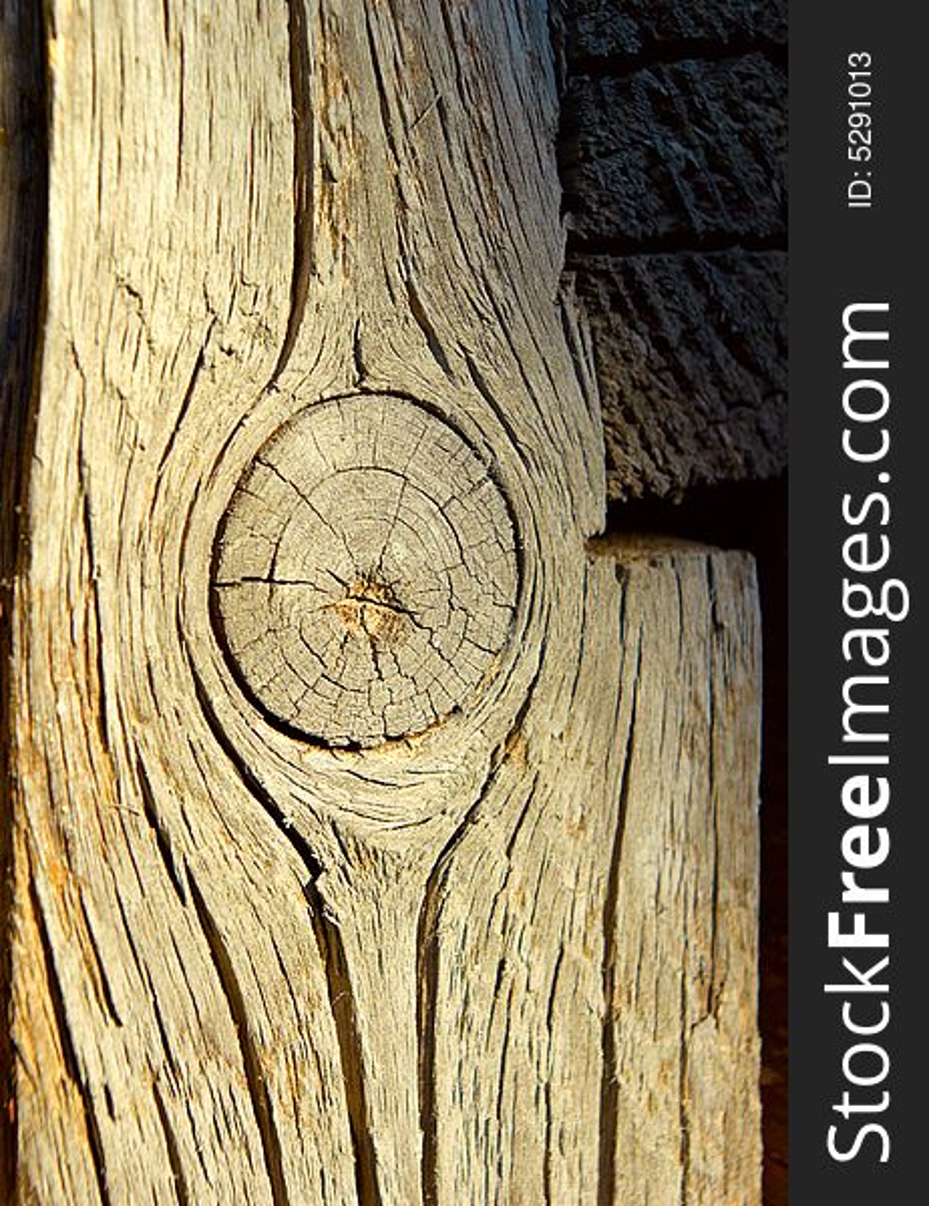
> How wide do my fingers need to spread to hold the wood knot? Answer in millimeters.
65 mm
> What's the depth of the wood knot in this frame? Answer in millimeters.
487 mm
